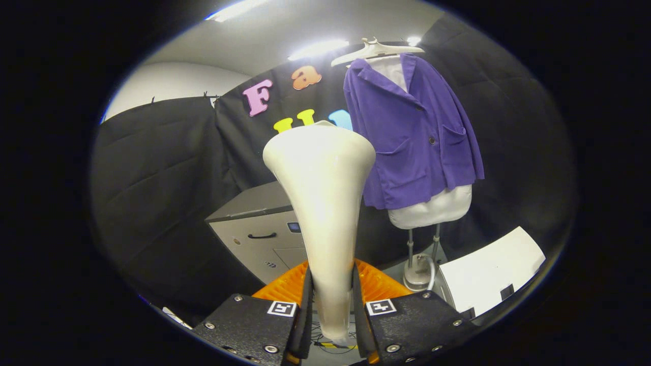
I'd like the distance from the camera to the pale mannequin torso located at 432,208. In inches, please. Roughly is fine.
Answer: Estimated at 19 inches.
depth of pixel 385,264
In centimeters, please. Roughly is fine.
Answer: 122 centimeters, roughly.
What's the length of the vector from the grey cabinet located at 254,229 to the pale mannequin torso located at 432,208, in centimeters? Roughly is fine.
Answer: It's about 56 centimeters.
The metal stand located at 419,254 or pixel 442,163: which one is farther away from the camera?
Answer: The metal stand located at 419,254 is farther.
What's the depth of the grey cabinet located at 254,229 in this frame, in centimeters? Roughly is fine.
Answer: Roughly 44 centimeters from the viewpoint.
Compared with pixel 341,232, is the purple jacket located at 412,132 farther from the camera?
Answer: yes
